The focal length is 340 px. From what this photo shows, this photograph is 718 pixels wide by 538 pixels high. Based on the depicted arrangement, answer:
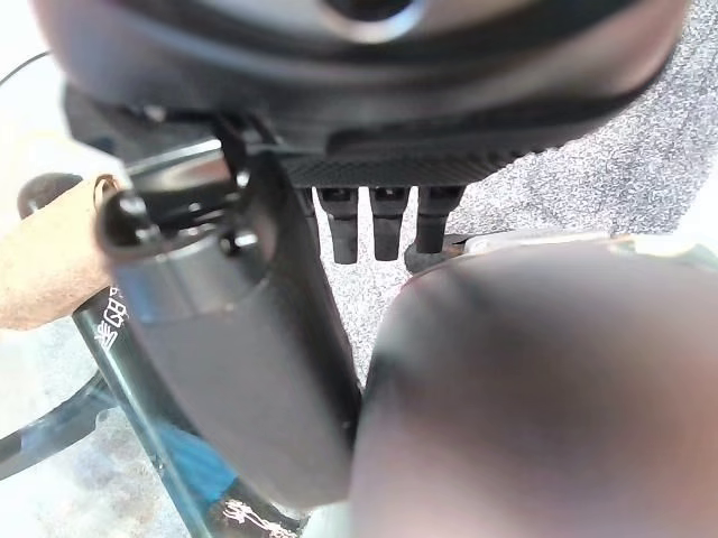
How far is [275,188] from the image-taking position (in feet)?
0.198

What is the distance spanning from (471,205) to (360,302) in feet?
0.822

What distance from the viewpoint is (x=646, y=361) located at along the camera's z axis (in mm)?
91

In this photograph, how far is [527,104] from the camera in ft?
0.154

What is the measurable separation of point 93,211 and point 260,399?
1.133 ft

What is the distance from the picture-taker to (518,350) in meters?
0.098

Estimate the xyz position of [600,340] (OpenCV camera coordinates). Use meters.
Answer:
(0.070, 0.017, 0.098)

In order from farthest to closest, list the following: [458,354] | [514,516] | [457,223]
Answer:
[457,223] > [458,354] > [514,516]

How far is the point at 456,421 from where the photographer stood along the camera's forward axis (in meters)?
0.084

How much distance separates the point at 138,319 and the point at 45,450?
0.604 metres

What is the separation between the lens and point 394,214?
0.419ft

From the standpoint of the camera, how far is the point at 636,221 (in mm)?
529

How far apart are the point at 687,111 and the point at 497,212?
0.298 metres

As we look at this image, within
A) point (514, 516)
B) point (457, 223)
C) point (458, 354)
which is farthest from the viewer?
point (457, 223)

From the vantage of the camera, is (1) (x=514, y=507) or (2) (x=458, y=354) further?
(2) (x=458, y=354)

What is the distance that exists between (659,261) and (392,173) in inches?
4.91

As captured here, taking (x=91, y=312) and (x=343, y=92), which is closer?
(x=343, y=92)

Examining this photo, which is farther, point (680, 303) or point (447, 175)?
point (680, 303)

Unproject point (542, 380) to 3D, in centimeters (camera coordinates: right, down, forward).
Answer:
(4.9, 2.6, 9.0)

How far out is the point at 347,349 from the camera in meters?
0.087

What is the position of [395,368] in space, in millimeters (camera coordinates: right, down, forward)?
(12, 27, 105)

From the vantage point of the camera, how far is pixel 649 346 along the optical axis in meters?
0.094

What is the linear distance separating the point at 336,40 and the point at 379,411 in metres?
0.085
